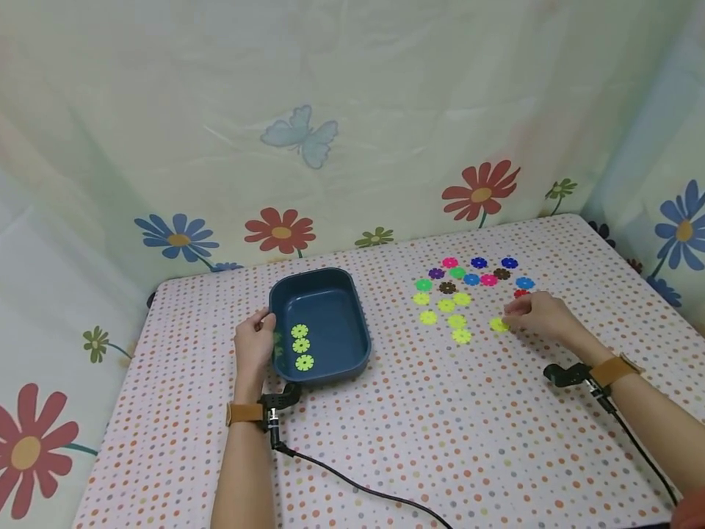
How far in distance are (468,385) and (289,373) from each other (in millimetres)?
299

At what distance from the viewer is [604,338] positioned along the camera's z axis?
0.590 meters

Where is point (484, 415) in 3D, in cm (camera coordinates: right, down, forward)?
(19.9, 25.2, 52.6)

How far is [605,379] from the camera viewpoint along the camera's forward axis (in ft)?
1.438

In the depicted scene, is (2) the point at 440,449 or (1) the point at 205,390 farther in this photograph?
(1) the point at 205,390

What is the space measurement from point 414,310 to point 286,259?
1.108ft

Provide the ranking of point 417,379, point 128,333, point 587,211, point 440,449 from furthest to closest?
point 587,211 > point 128,333 > point 417,379 > point 440,449

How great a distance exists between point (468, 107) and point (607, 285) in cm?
45.0

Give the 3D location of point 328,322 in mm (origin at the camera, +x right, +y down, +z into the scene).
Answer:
(-46, 127, 681)

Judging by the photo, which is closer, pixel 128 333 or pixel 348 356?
pixel 348 356

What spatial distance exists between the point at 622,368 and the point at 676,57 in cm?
54.1

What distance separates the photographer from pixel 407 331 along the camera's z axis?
650mm

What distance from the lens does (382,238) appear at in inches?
32.00

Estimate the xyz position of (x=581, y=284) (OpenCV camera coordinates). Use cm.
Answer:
(43.9, 4.3, 67.2)

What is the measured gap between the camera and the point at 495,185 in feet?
2.327

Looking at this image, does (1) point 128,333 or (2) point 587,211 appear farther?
(2) point 587,211

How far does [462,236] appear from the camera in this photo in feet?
2.645

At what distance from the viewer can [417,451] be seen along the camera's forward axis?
1.655ft

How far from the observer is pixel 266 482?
0.456 m

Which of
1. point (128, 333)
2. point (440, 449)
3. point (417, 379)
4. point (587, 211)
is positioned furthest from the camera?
point (587, 211)

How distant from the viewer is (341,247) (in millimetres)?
826

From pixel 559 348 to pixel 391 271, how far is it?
34.4cm

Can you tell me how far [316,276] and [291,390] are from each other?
0.885 ft
